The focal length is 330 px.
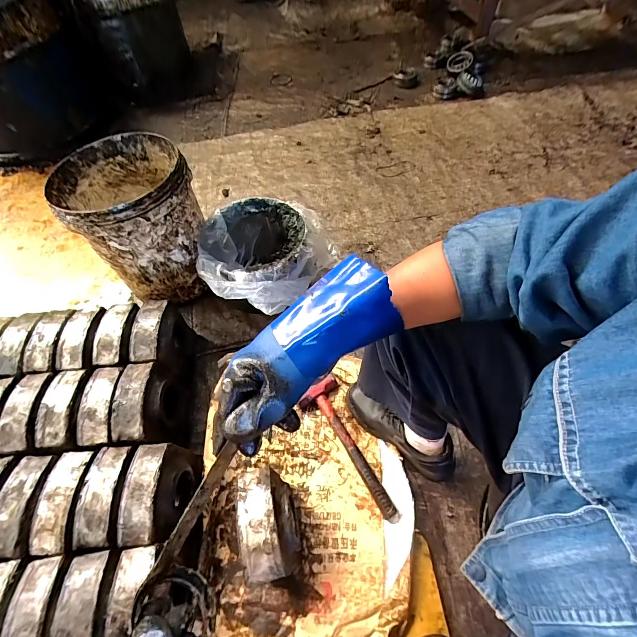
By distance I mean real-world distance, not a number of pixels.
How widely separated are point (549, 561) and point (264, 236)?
0.906 m

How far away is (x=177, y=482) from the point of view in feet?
1.952

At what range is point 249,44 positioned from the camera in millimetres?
1668

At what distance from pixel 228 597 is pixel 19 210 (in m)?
1.356

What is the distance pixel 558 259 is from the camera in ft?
0.861

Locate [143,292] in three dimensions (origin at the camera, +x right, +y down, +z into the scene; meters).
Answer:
(-0.462, -0.069, 0.880)

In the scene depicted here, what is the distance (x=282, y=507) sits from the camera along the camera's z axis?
0.555m

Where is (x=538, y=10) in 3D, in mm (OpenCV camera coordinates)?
(737, -1032, 1118)

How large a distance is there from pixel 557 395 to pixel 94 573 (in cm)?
66.7

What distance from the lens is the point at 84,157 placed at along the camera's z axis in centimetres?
80.4

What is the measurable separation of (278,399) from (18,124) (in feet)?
5.090

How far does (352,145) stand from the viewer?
117.3cm

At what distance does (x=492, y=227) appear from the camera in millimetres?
326

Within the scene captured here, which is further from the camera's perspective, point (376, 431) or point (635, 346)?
point (376, 431)

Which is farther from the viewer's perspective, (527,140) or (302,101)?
(302,101)

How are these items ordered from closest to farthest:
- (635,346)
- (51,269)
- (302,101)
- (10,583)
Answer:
(635,346), (10,583), (51,269), (302,101)

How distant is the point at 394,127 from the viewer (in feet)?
3.817

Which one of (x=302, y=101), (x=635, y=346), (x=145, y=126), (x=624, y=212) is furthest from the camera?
(x=145, y=126)

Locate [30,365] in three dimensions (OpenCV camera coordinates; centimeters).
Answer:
(-59.6, 9.7, 69.2)

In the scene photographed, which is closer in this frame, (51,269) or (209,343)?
(209,343)

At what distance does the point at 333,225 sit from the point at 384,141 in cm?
37.7

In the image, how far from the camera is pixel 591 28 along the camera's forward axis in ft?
3.988

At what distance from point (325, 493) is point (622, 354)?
604 mm
